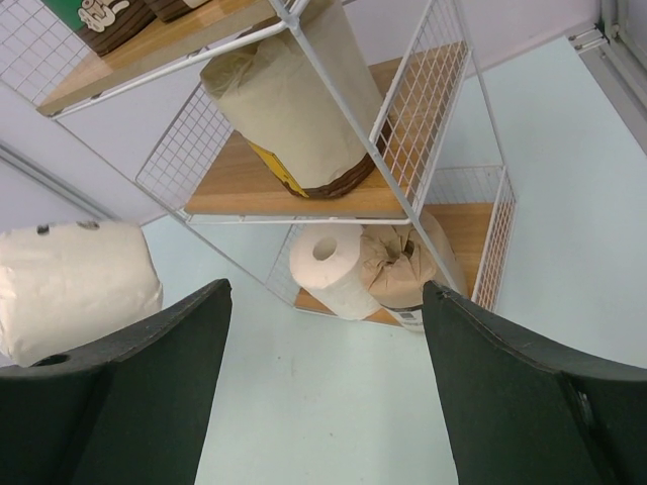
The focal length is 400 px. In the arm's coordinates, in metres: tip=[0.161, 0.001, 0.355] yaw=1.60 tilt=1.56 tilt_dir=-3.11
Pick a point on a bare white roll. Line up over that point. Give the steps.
Bare white roll: at (325, 255)
Going straight down, the gripper lands at: (516, 451)
Error right in the picture ≈ -0.149 m
Error up in the picture ≈ 0.228 m
Picture right, in the arm's axes = (cos(yaw), sin(yaw)) = (cos(1.60), sin(1.60)) = (-0.029, 1.000)
Picture up, in the arm's axes = (-sin(yaw), cos(yaw)) = (-1.000, -0.029)
Move = error right × picture right + error up × picture up = -0.149 × (-0.029, 1.000) + 0.228 × (-1.000, -0.029) = (-0.224, -0.156) m
Goal = tip + move = (0.161, 0.001) + (-0.224, -0.156) = (-0.063, -0.155) m
Distance to move = √((-0.224)² + (-0.156)²) = 0.273 m
Lined up before the move (within 0.02 m)? 0.273 ≥ 0.02, so no
